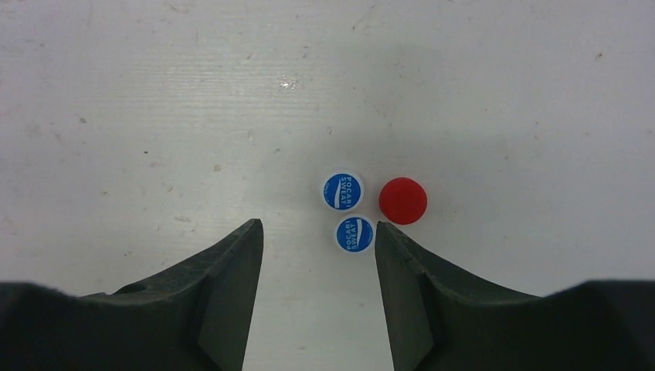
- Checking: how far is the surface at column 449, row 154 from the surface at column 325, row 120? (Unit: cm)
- Roughly 9.0 centimeters.
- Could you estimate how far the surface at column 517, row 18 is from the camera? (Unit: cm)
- Around 22.1 centimeters.
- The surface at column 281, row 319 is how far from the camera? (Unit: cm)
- I'd estimate 25.3 centimeters.
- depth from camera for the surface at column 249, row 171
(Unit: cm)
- Maybe 23.3 centimeters.
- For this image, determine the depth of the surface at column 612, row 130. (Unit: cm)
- Approximately 23.5 centimeters.
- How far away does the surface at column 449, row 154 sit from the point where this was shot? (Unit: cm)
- Looks like 23.5 centimeters.
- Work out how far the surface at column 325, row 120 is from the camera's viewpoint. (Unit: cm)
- Roughly 22.9 centimeters from the viewpoint.
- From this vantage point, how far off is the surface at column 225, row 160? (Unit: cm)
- The surface at column 225, row 160 sits about 23.1 centimeters away.
